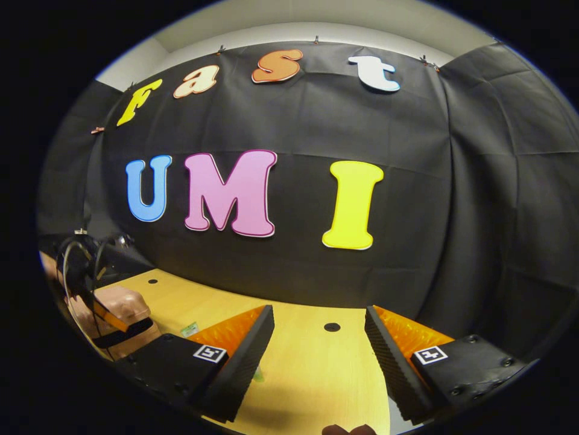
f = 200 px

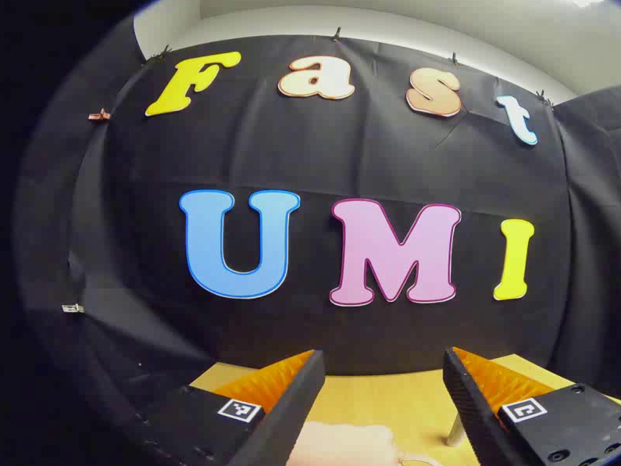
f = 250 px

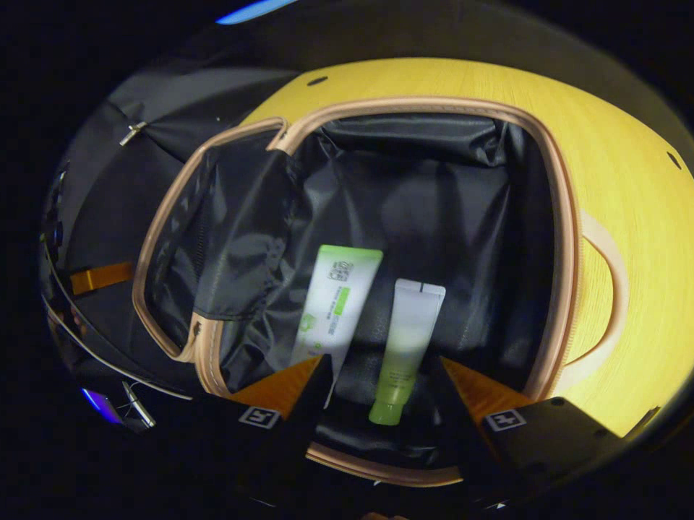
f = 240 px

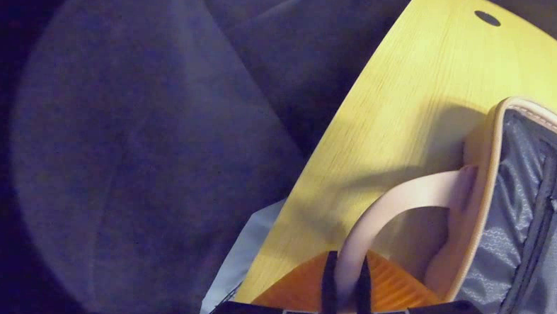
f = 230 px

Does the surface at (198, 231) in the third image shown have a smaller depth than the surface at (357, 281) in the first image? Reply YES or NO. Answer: YES
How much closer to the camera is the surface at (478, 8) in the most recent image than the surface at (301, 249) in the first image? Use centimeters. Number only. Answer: 41.5
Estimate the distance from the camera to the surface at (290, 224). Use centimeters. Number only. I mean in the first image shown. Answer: 60.1
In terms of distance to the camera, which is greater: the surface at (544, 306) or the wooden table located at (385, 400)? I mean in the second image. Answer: surface at (544, 306)
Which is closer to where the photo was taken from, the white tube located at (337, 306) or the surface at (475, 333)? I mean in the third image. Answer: surface at (475, 333)
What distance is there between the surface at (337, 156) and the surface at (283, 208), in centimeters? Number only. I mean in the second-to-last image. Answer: 8.5
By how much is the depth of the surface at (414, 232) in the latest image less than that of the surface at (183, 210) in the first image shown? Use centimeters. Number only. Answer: 53.0
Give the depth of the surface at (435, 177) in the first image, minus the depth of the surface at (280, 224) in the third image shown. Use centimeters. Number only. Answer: 31.1
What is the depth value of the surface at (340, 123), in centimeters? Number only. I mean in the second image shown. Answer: 68.1
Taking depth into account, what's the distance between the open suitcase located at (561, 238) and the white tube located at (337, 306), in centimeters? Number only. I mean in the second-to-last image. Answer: 15.9
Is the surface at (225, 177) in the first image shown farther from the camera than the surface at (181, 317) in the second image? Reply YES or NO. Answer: NO
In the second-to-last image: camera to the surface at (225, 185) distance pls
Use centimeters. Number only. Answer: 21.3
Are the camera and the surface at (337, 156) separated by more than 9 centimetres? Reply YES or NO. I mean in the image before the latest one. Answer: YES
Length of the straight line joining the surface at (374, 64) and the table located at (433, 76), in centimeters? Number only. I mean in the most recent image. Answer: 6.3
